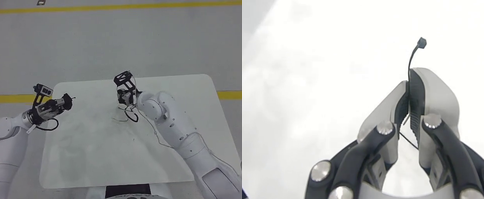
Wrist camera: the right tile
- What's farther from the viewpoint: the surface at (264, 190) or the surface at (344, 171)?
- The surface at (264, 190)
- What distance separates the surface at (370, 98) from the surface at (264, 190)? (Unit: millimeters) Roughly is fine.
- About 281 mm
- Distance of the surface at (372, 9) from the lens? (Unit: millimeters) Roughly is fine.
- About 317 mm
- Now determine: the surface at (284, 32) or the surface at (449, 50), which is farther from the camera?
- The surface at (284, 32)
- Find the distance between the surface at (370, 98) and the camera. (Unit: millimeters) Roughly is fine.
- About 314 mm
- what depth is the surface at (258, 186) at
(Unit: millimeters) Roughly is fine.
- About 429 mm
